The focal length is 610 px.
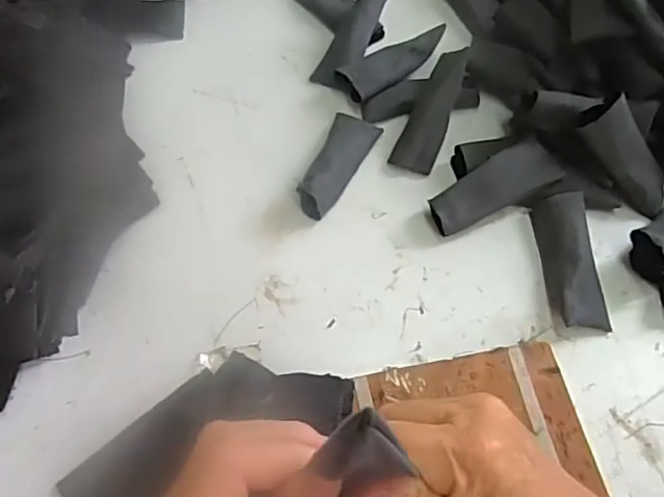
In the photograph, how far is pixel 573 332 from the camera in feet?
1.453

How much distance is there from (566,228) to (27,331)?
0.390 metres

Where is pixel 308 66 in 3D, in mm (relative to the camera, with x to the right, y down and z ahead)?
(-22, -170, 564)

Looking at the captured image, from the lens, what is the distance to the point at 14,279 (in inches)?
15.98

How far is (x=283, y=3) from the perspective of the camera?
0.604m

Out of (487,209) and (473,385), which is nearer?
(473,385)

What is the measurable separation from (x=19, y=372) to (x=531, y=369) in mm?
352

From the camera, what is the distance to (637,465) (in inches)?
15.61

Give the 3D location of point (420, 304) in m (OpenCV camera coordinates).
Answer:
(0.066, 0.041, 0.451)

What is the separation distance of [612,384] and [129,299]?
1.150ft

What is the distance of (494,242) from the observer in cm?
47.7

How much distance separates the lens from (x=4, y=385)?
1.313 ft

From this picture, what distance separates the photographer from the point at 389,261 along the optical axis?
1.535ft

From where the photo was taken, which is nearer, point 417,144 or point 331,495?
point 331,495

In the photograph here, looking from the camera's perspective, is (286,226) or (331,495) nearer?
(331,495)

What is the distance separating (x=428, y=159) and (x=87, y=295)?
0.944 feet

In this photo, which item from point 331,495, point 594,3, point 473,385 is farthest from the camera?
point 594,3

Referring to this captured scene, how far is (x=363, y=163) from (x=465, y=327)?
161mm

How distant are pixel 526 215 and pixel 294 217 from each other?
0.186m

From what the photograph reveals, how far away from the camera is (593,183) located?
482 mm

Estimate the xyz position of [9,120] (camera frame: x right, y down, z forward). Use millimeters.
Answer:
(-231, -92, 435)

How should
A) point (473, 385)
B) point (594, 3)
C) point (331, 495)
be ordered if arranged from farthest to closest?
point (594, 3) > point (473, 385) > point (331, 495)

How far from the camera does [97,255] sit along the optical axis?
1.493 ft
